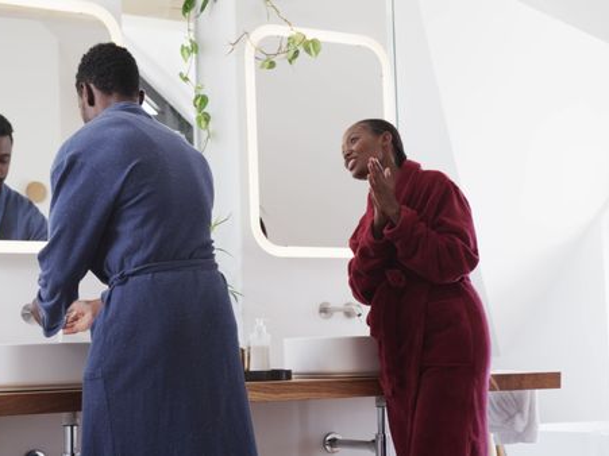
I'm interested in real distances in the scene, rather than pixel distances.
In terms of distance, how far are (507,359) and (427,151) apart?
4.37ft

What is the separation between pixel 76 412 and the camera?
220 centimetres

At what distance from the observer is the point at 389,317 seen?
2.58 m

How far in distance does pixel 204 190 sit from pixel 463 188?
2675mm

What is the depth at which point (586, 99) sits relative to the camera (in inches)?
184

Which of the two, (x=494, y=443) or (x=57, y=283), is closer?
(x=57, y=283)

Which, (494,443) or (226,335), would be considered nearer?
(226,335)

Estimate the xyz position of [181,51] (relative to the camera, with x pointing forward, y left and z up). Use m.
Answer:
(3.04, 0.34, 0.48)

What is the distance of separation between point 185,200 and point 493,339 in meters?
3.33

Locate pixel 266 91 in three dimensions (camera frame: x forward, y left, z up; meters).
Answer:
(3.11, 0.11, 0.39)

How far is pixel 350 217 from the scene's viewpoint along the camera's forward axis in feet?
10.5

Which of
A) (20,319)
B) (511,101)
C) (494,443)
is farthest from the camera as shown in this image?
(511,101)

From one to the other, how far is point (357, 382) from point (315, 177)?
743 millimetres

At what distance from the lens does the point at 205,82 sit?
10.0ft

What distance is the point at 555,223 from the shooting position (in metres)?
5.05

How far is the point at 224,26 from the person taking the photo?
308 centimetres

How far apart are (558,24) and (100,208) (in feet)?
9.37

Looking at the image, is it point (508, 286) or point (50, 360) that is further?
point (508, 286)

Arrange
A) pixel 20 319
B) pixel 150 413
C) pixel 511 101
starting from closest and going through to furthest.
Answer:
pixel 150 413
pixel 20 319
pixel 511 101

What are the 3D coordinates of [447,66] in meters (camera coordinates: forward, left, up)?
(4.26, -0.55, 0.63)

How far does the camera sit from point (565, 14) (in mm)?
3536

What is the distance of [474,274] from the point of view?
493cm

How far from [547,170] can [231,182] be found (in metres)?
2.19
